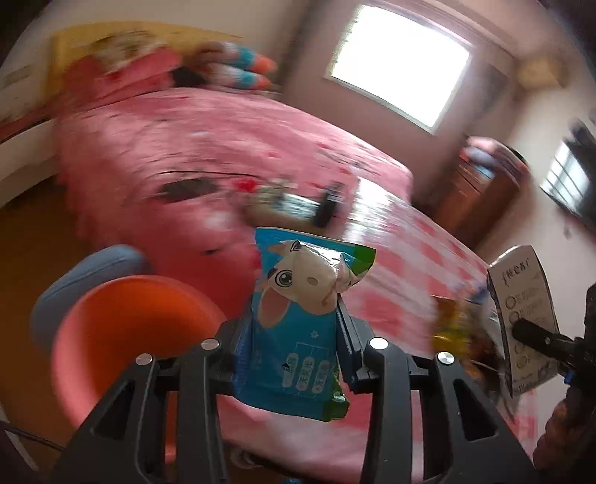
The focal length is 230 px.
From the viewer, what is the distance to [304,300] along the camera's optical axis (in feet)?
0.31

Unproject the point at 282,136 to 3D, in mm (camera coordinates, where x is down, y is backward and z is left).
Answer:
(-459, -906, 52)

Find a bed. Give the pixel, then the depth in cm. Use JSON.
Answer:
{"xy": [194, 149], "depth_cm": 59.3}

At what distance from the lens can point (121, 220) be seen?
1.197 feet

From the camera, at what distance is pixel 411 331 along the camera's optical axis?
23.1 centimetres

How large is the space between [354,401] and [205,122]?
0.99m

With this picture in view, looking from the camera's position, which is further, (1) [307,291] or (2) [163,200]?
(2) [163,200]

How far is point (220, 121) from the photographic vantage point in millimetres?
837

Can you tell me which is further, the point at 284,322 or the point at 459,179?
the point at 459,179

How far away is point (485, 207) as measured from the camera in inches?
48.35

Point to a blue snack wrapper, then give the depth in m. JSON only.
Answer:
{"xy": [298, 317], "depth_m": 0.092}

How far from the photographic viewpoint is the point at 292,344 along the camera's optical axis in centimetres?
8.8

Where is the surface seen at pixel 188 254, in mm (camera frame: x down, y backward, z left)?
(17, -335, 168)

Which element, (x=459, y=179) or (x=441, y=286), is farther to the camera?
(x=459, y=179)

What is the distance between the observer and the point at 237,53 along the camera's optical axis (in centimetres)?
128.7

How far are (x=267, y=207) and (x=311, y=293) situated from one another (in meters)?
0.36

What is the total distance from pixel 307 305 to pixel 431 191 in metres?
2.83

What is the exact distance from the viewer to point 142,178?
1.335 ft

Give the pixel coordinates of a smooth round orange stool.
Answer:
(123, 335)

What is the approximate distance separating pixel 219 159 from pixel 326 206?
1.176 ft
